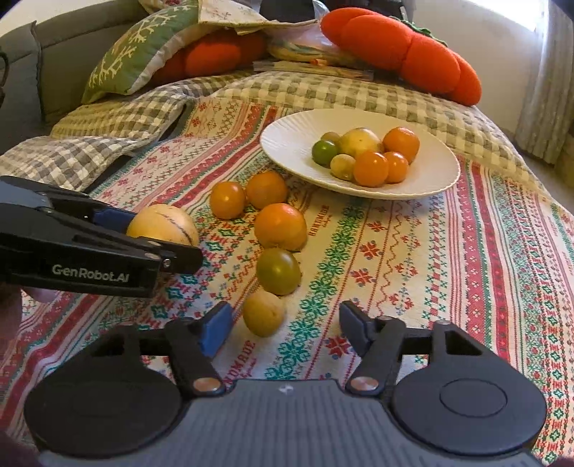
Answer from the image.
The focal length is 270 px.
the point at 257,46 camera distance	533 mm.
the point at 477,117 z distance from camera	322 mm.
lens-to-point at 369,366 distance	64 mm.
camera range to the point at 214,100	390 mm.
